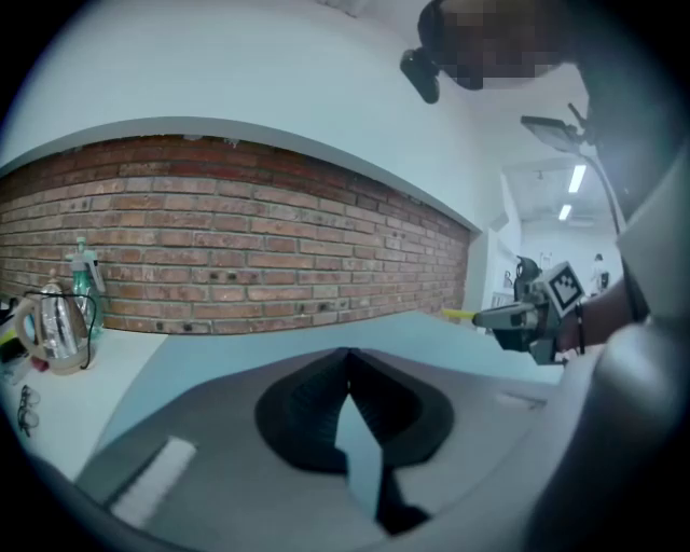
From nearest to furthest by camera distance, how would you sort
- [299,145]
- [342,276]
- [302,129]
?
[302,129], [299,145], [342,276]

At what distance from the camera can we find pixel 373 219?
72.8cm

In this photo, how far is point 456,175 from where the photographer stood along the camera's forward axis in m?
0.885

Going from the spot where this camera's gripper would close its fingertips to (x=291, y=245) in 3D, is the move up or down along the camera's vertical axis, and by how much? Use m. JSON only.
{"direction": "up", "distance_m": 0.143}

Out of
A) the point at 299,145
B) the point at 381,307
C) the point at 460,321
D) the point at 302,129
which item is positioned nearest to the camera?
the point at 302,129

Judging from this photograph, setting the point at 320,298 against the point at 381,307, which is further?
the point at 381,307

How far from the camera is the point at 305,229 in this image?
574 mm

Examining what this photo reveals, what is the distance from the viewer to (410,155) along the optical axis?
0.631 m

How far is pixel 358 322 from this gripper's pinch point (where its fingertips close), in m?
0.636

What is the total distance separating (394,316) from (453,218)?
32.74 inches

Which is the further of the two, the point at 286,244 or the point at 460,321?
the point at 460,321

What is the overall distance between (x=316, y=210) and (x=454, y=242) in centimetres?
116.2

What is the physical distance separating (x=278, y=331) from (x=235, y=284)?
0.744 feet

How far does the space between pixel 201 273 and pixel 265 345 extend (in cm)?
30.5

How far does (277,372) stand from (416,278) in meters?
0.988

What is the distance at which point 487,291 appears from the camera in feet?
4.291

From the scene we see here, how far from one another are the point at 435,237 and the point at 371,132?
2.546 ft

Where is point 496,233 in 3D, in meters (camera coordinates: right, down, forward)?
(1.586, -0.395, 1.346)

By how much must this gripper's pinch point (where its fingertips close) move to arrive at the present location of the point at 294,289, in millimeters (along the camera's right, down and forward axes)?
(-193, 14, 465)

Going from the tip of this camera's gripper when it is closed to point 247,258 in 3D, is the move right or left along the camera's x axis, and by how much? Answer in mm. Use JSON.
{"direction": "left", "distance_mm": 326}

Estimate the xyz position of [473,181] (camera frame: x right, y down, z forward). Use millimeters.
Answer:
(1083, -757, 1078)

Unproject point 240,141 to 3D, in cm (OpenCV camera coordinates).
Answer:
(-35.6, -43.8, 41.1)

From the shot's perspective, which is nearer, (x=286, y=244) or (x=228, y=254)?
(x=228, y=254)

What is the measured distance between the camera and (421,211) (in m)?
0.910

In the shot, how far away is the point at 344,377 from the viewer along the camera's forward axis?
3.78 inches

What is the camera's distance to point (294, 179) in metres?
0.530

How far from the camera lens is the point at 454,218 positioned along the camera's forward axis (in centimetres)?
102.3
